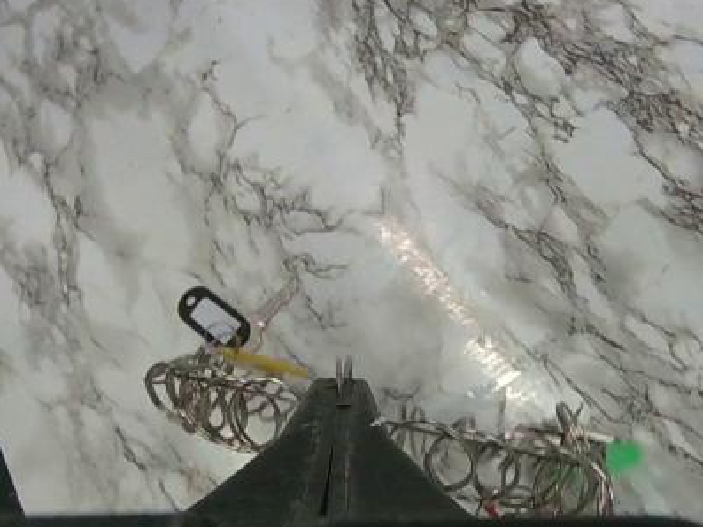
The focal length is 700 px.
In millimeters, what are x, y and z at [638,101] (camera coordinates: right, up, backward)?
(150, 84, -363)

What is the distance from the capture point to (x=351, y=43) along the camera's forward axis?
1.394ft

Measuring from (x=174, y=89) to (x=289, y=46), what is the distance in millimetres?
78

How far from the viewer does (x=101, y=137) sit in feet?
1.476

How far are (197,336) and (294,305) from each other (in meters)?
0.057

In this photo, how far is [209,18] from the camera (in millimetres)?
462

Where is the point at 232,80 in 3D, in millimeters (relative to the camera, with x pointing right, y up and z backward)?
(-73, 113, -439)

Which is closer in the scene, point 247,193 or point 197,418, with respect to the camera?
point 197,418

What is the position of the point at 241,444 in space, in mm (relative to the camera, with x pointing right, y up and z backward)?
(-55, -91, -345)

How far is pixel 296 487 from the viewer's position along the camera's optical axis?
3.39 inches

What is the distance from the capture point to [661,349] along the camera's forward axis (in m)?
0.315

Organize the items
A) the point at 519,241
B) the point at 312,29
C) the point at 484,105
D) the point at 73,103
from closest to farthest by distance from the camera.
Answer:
the point at 519,241, the point at 484,105, the point at 312,29, the point at 73,103

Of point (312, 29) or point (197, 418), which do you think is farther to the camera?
point (312, 29)

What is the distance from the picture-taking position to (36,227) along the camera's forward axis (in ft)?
1.435

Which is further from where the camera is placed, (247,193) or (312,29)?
(312,29)

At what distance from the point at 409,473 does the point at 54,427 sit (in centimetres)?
34.6

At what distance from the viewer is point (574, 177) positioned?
35.6 centimetres

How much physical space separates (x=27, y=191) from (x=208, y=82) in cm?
13.5

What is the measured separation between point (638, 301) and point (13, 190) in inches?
15.02

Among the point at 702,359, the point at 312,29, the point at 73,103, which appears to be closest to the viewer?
the point at 702,359

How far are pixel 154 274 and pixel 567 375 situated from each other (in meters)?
0.233

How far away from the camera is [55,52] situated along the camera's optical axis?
0.489 meters

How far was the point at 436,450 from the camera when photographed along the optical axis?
1.061 feet
